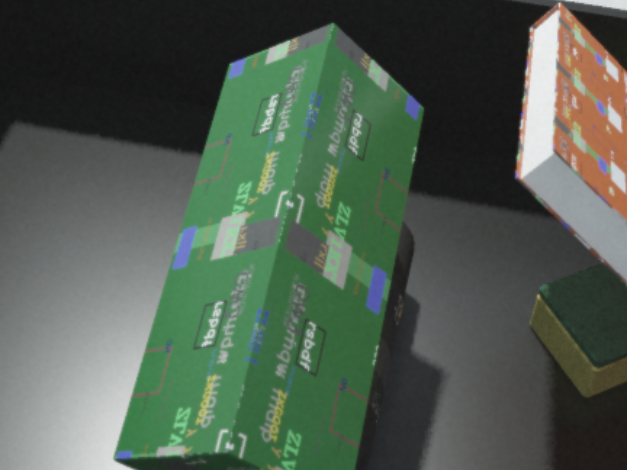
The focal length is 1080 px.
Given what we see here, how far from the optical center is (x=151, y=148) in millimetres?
679

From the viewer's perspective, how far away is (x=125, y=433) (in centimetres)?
43.2

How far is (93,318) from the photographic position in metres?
0.59

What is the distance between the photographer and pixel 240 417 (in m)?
0.39

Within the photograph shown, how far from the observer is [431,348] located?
0.58m

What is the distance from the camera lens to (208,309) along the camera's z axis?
435 millimetres

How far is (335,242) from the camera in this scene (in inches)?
17.78

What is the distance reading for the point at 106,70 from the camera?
70.3cm

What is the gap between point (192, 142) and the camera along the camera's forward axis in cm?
68.4
